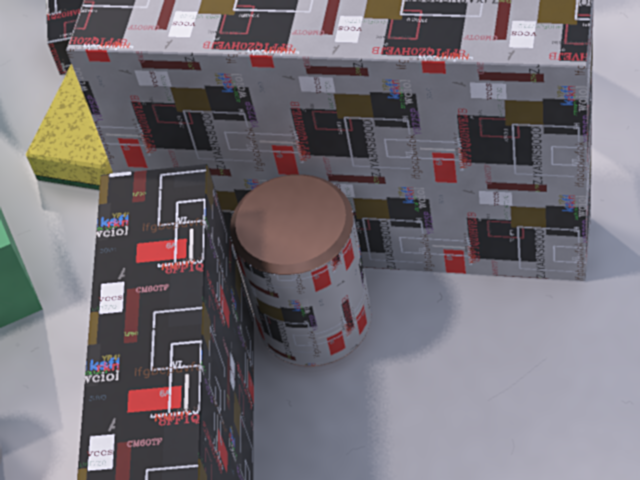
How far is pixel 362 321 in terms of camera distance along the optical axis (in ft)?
3.186

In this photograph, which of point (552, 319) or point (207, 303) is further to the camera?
point (552, 319)

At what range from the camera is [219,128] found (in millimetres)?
926

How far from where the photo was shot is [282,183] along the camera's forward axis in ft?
3.054

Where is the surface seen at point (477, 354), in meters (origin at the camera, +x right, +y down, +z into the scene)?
(0.099, 0.072, 0.970)

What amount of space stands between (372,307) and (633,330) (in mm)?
166

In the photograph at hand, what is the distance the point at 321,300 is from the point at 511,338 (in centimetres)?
13.3

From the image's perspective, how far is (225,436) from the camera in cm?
85.1

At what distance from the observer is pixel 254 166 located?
0.951 m

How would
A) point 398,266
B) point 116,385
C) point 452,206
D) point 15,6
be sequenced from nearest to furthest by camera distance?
point 116,385
point 452,206
point 398,266
point 15,6

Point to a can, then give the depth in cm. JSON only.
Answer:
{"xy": [302, 269], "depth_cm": 89.5}

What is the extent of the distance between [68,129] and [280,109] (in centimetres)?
24.3

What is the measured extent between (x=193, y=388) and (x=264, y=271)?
0.126 m

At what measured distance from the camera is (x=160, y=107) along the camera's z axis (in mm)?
919

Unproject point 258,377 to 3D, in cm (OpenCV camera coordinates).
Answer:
(-3.9, 8.7, 98.2)

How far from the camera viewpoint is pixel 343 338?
0.962 metres

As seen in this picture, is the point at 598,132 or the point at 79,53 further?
the point at 598,132

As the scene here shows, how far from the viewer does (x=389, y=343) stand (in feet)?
3.228
